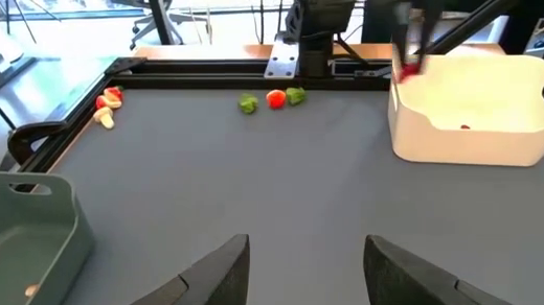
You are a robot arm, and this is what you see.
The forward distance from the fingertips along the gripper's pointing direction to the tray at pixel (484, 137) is 11.4 inches.
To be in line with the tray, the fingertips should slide 8.9 inches to the right.
